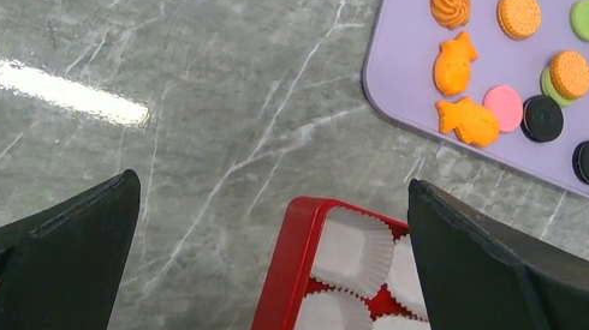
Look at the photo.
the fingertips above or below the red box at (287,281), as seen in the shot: above
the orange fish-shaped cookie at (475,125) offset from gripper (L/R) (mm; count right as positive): 167
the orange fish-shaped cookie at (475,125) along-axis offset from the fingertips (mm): 189
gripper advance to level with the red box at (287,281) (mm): 42
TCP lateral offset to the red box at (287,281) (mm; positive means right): 4
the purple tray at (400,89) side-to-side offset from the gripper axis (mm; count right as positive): 99
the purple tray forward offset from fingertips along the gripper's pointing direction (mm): 208
